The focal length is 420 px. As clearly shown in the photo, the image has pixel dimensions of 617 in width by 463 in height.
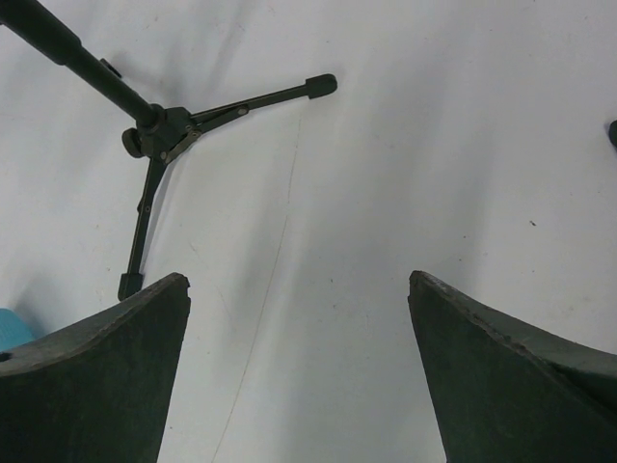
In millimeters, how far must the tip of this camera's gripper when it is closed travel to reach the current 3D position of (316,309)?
116

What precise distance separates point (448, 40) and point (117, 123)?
0.269 meters

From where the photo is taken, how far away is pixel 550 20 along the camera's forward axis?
0.876ft

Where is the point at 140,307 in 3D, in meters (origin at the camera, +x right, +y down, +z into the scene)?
(-0.044, 0.020, 0.106)

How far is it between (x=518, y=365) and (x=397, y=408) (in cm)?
17.4

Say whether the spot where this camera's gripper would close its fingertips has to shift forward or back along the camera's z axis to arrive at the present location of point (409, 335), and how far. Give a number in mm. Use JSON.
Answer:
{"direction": "forward", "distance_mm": 93}

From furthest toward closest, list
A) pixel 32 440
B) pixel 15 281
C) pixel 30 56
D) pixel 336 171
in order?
pixel 30 56 > pixel 15 281 > pixel 336 171 > pixel 32 440

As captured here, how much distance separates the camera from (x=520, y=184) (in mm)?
247

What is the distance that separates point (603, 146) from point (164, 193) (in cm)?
29.1

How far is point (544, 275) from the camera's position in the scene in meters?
0.231

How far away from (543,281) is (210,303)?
0.670 feet

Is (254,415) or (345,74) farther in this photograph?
(345,74)

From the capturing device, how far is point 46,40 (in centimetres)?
19.6

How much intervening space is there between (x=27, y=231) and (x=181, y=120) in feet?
0.588

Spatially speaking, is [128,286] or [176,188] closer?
[128,286]

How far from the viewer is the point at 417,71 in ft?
0.929

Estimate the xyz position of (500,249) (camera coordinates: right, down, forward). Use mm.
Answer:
(111, 10, 241)

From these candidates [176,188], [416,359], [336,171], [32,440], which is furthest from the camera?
[176,188]

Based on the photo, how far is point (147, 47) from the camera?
1.180 feet

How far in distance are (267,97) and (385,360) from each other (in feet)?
0.652

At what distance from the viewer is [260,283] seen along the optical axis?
0.275 meters

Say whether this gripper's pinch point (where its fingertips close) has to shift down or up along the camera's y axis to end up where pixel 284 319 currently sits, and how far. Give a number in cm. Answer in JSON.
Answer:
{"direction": "down", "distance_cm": 3.9}

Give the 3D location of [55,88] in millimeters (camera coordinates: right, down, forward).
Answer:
(-237, -134, 379)

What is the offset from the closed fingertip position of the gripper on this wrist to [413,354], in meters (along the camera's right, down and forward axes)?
(0.064, 0.053, 0.090)

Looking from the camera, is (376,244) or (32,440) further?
(376,244)

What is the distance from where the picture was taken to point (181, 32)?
0.353 meters

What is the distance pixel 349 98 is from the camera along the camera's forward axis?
11.51 inches
